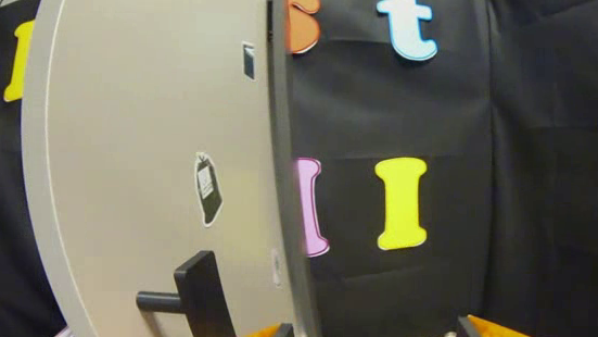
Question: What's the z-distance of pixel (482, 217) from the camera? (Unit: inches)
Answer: Approximately 37.2 inches.

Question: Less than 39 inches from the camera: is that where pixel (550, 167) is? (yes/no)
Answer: yes

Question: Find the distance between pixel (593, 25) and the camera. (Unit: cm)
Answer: I'd say 53.4 centimetres.

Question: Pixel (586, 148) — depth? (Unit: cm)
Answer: It's about 61.5 centimetres away.

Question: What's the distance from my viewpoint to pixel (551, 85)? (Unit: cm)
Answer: Depth: 69.9 centimetres.

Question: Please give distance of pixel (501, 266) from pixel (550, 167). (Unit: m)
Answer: About 0.388 metres.

